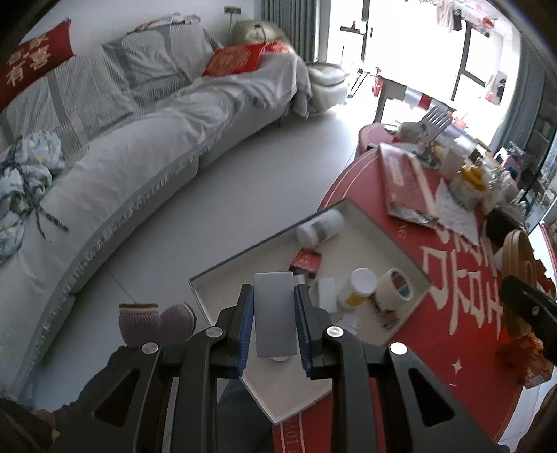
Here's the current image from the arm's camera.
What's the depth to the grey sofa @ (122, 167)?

~53.1 cm

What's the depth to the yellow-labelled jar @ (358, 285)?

~21.5 cm

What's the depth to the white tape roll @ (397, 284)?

~25.4 cm

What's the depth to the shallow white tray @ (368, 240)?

~32.9 cm

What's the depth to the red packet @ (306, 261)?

~26.8 cm

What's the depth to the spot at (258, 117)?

~105.8 cm

